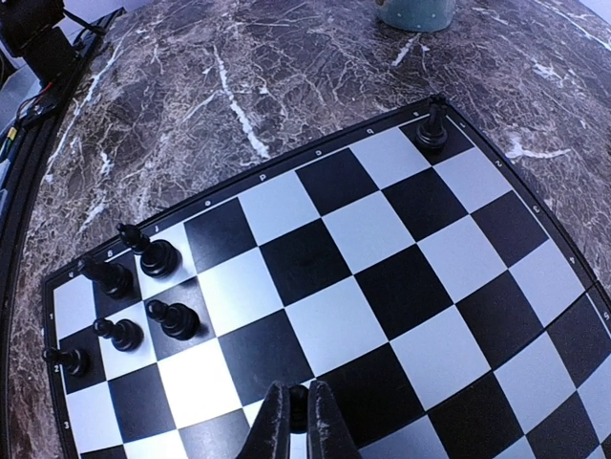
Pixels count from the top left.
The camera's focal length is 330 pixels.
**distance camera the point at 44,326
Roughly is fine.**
15 cm, roughly.

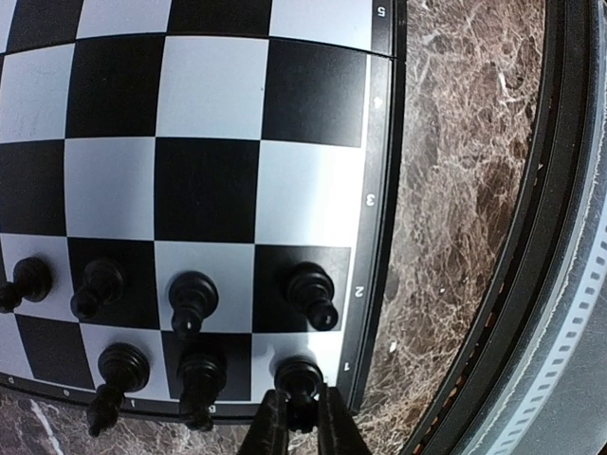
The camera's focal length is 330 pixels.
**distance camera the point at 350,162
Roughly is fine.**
10 cm, roughly.

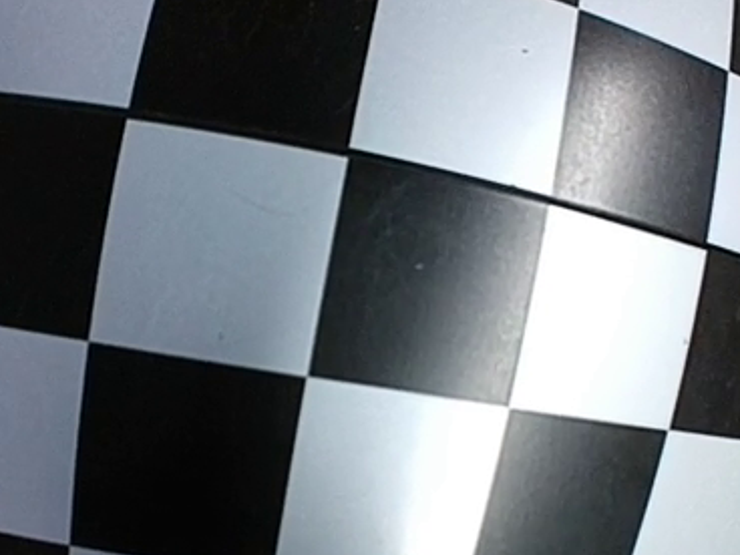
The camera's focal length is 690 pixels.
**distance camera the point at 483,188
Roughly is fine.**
10 cm, roughly.

